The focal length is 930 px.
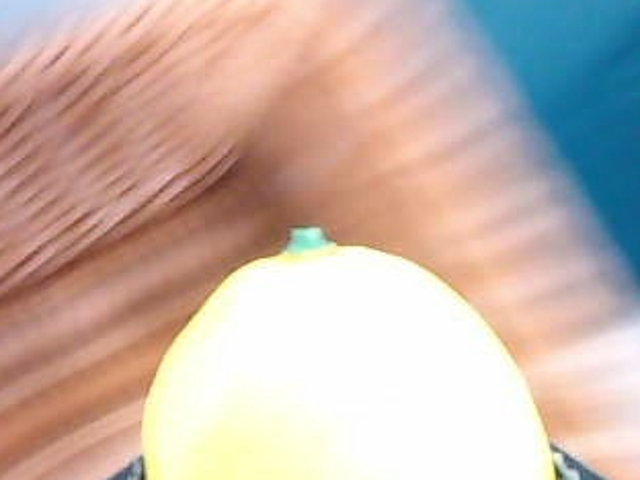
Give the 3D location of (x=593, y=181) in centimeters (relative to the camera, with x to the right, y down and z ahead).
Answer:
(8.7, -1.8, 29.3)

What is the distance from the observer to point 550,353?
222mm

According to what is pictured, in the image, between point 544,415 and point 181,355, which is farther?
point 544,415

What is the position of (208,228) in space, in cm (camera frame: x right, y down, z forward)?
(-3.3, -0.3, 27.4)

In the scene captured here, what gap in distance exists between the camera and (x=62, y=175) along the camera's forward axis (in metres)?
0.25

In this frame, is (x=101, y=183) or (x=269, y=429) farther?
(x=101, y=183)

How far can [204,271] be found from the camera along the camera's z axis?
27.0cm

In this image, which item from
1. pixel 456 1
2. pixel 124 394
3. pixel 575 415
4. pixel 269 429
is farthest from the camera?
pixel 456 1

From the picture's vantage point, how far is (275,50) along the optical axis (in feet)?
0.83

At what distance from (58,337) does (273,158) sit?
80 mm

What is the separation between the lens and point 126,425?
257mm

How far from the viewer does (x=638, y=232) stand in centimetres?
29.0

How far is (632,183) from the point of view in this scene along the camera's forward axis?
0.29 meters

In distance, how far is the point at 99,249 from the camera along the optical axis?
0.883 feet

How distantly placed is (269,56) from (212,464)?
0.17 metres

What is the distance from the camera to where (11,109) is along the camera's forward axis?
0.23m

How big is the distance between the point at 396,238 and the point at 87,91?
0.289 ft

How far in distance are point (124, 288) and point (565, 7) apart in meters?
0.17

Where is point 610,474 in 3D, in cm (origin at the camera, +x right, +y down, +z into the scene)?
(6.8, 5.5, 21.5)

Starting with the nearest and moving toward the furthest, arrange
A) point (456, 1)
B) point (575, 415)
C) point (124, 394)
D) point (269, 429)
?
point (269, 429) < point (575, 415) < point (124, 394) < point (456, 1)

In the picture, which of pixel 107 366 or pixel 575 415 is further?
pixel 107 366

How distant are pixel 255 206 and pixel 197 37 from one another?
0.06 metres
